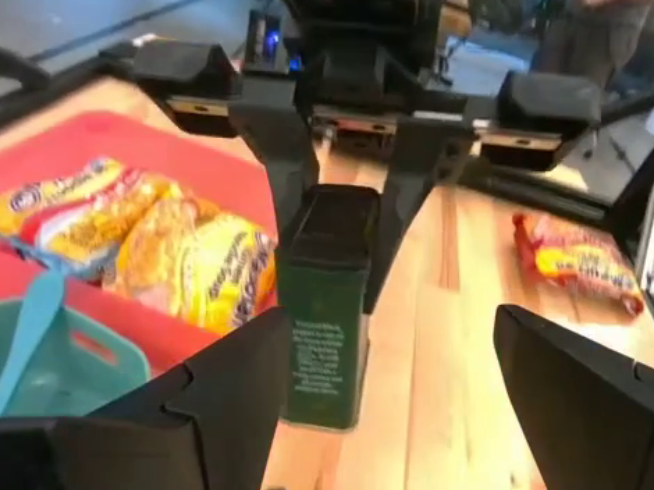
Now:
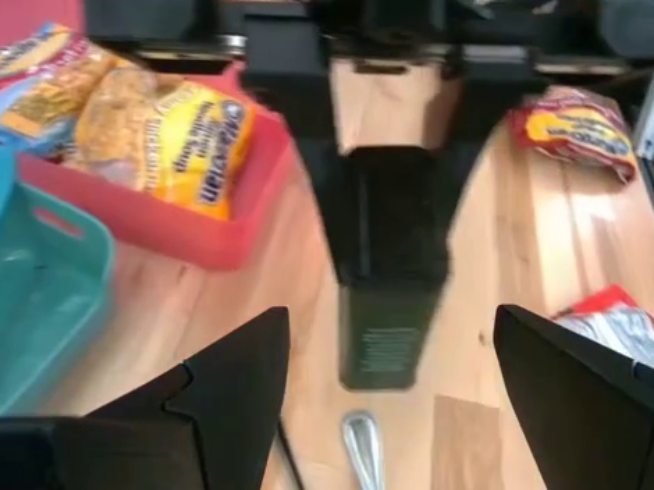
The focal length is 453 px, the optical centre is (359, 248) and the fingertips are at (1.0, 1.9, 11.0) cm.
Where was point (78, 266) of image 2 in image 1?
[103, 393]
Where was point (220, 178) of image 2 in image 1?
[250, 305]
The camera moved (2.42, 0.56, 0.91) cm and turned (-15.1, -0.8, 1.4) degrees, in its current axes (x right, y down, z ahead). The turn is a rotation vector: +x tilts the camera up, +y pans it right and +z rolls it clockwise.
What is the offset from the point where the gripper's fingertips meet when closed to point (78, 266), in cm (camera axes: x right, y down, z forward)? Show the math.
In image 1: (103, 393)
Lens distortion: small
With the camera's turn undone = (103, 393) rotated by (15.1, 0.8, -1.4) degrees = (125, 274)
Parallax in x = 125 - 78 = 47 px
Pixels from centre = 125 - 359 = -234 px
Depth = (focal length * move right - pixels from centre * move ahead) / parallax = (453 * 2.42 - (-234) * 0.91) / 47 = (1096.26 - (-212.94)) / 47 = 1309.2 / 47 = 27.9 cm
Right of the camera ≈ -17.5 cm
Down from the camera ≈ 1.2 cm
Offset = (right, down, depth) - fingertips = (-17.5, 1.2, 27.9) - (1.0, 1.9, 11.0) = (-18.5, -0.7, 16.9) cm
Would closing now pinch that exact spot? no
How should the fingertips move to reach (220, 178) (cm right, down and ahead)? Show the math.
In image 1: (250, 305)
Lens distortion: small
With the camera's turn undone = (250, 305) rotated by (15.1, 0.8, -1.4) degrees = (257, 188)
Parallax in x = 257 - 220 = 37 px
Pixels from centre = 257 - 359 = -102 px
Depth = (focal length * move right - pixels from centre * move ahead) / parallax = (453 * 2.42 - (-102) * 0.91) / 37 = (1096.26 - (-92.82)) / 37 = 1189.08 / 37 = 32.1 cm
Right of the camera = (x - centre x) * depth / focal length = (220 - 359) * 32.1 / 453 = -9.8 cm
Down from the camera = (y - centre y) * depth / focal length = (178 - 248) * 32.1 / 453 = -5.0 cm
Offset = (right, down, depth) - fingertips = (-9.8, -5.0, 32.1) - (1.0, 1.9, 11.0) = (-10.8, -6.9, 21.1) cm
Would closing now pinch that exact spot? no
